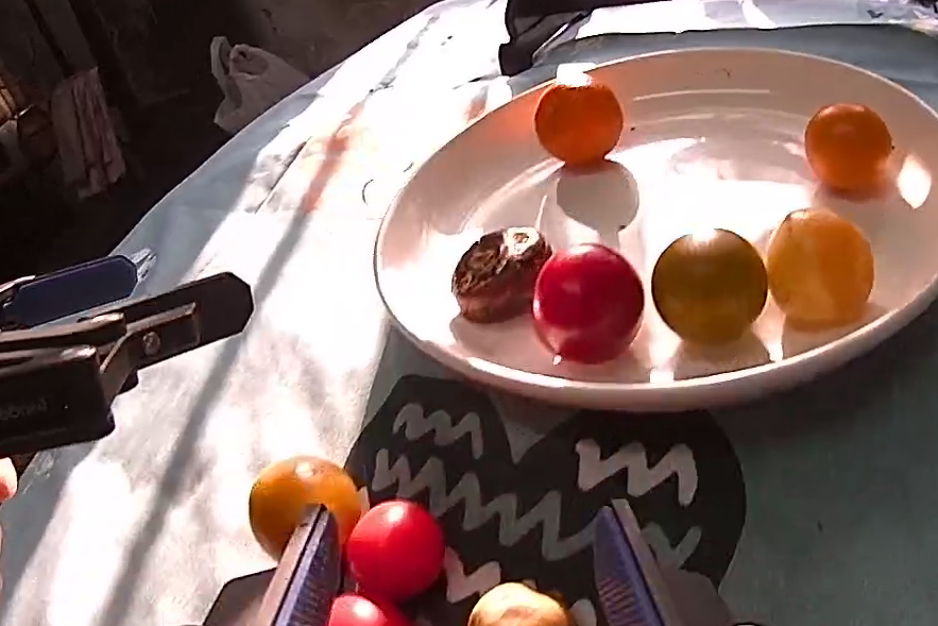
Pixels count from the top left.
**Question:** Would the white plate @ (732, 170) get closer to the centre if the camera's view shifted right?
**Answer:** Yes.

**Question:** For a narrow frame that holds only half the photo, right or left, which half should go in so the part of the white plate @ (732, 170) is excluded?
**Answer:** Left.

